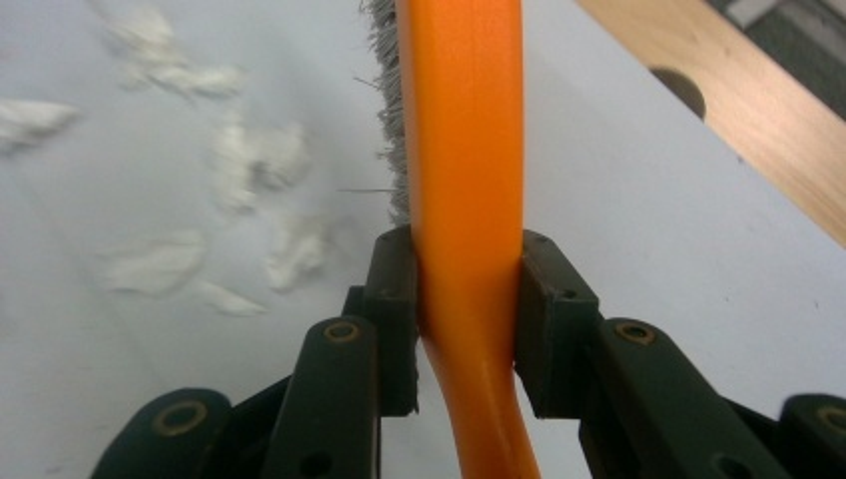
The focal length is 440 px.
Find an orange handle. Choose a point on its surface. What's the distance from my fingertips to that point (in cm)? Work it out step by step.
Where the fingertips would meet: at (456, 264), depth: about 11.2 cm
Orange handle: at (459, 34), depth: about 7.9 cm
Ahead = object depth - fingertip depth = 7.9 - 11.2 = -3.3 cm
Right of the fingertips: about -0.2 cm
Down from the fingertips: about -4.4 cm
Distance = sqrt(ahead^2 + right^2 + down^2) = sqrt((-3.3)^2 + (-0.2)^2 + (-4.4)^2) = 5.5 cm
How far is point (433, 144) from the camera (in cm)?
8.3
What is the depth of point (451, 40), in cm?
7.9
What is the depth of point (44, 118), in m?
0.21
